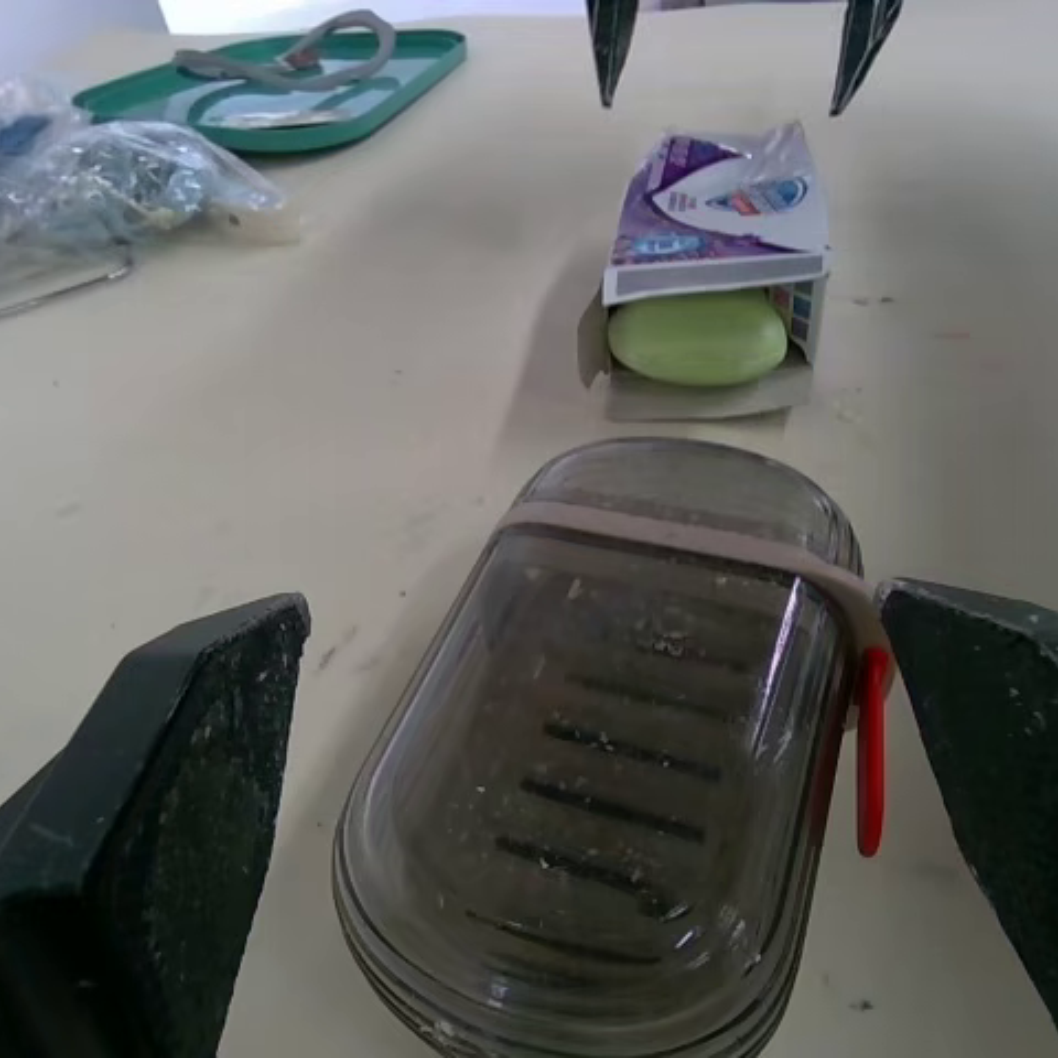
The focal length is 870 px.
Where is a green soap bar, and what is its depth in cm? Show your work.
Location: (699, 340)
Endpoints: (610, 349), (787, 334)
Apparent span = √((787 − 610)² + (349 − 334)²) = 178 px
Actual span ≈ 4.8 cm
Depth = focal length × actual span ÷ apparent span = 870 × 4.8 ÷ 178 = 23.5 cm
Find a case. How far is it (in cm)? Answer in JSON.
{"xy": [613, 739], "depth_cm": 11.8}
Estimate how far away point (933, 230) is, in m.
0.301
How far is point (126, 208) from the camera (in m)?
0.352
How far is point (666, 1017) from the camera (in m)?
0.093
